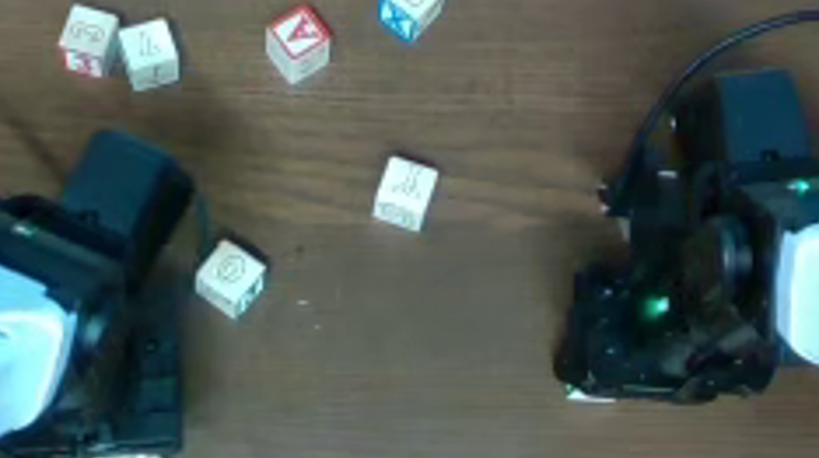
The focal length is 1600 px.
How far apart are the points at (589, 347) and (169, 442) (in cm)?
22.3
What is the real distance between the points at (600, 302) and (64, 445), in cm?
28.8
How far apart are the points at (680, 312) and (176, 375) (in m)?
0.255
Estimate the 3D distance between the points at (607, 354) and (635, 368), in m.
0.017
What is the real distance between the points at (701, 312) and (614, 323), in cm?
6.9
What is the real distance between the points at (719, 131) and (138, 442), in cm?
32.2
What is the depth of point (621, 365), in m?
0.831
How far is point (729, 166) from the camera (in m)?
0.748
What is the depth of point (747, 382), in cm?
85.0
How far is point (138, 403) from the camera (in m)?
0.818
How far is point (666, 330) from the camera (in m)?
0.802
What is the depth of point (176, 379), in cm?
82.0
